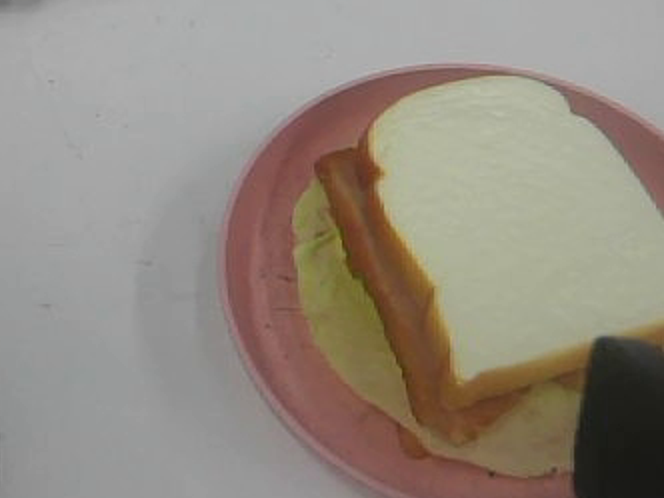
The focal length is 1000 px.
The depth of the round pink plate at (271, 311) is 0.403 metres.
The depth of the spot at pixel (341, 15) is 0.522 metres.
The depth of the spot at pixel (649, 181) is 0.425 metres.
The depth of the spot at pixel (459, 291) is 0.357 metres.
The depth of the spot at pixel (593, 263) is 0.367 metres.
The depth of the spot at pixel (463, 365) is 0.341 metres.
